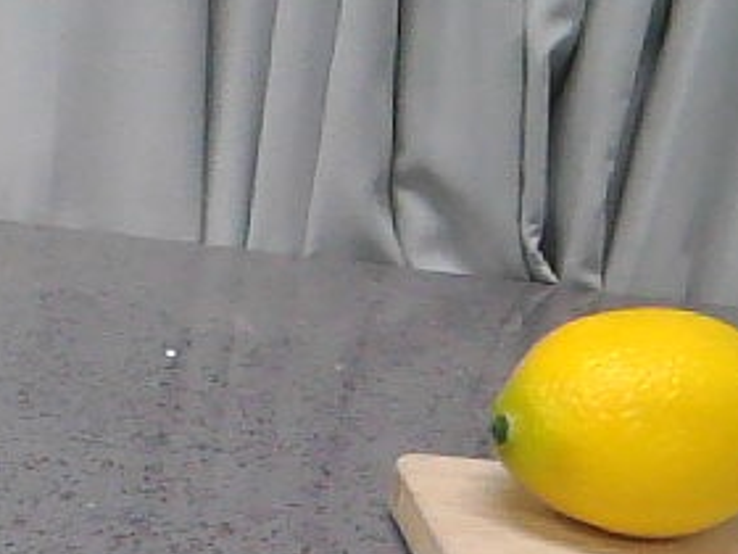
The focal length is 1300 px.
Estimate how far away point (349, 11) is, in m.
0.680
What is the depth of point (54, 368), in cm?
51.0
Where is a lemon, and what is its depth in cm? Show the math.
Position in the image: (647, 418)
Edge pixels: (644, 307), (644, 536)
Size in pixels = 536 - 307 = 229 px
Real size ≈ 6.5 cm
Distance = focal length × real size / size in pixels = 1300 × 6.5 / 229 = 36.9 cm
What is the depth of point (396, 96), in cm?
72.0
